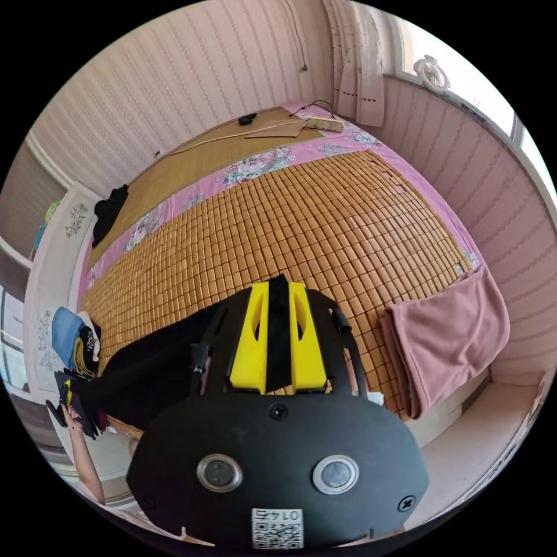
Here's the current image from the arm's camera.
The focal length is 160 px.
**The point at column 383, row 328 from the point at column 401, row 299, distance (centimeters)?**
7.8 cm.

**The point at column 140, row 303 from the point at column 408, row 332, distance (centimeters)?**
69.7 cm.

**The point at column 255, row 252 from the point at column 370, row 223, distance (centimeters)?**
28.9 cm.

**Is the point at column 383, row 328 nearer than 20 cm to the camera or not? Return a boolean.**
False

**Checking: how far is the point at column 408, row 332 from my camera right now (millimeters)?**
219 mm.

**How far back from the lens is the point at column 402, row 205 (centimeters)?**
33.9 cm.

